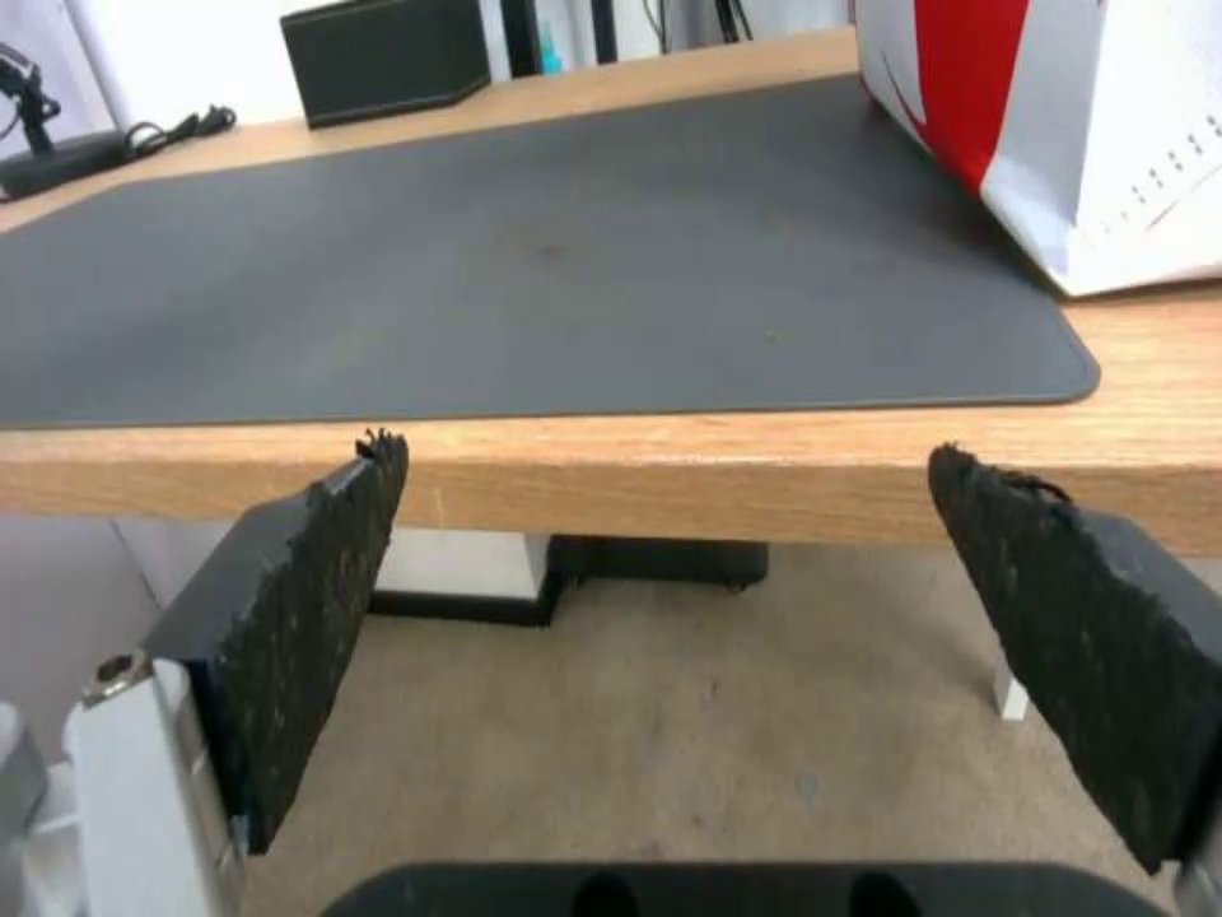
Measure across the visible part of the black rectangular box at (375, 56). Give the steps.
Physical size ≈ 22.7 cm
Opposite edges: (294, 70), (484, 38)
Size in pixels = sqrt((484 - 294)^2 + (70 - 38)^2) = 193 px
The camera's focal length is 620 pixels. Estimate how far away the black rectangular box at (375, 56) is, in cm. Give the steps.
Distance = focal length * physical size / size in pixels = 620 * 22.7 / 193 = 72.9 cm
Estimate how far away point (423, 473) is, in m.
0.23
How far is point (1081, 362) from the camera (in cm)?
20.1
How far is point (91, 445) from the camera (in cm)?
28.2
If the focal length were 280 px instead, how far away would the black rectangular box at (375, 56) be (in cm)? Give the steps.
Distance = focal length * physical size / size in pixels = 280 * 22.7 / 193 = 32.9 cm
